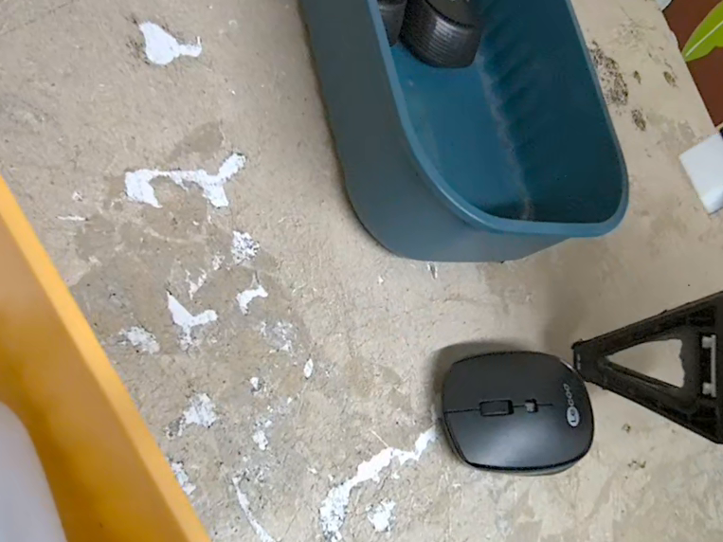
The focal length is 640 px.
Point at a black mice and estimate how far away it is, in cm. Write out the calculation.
Location: (515, 396)
Endpoints: (517, 351), (517, 472)
Span in the image = 472 - 351 = 121 px
Real span ~ 5.8 cm
Distance from the camera = focal length * real span / span in the image = 640 * 5.8 / 121 = 30.7 cm
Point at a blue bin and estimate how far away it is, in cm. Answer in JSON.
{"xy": [483, 167], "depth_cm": 39.5}
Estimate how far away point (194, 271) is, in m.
0.270
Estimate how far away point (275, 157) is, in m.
0.312
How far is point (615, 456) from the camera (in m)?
0.384
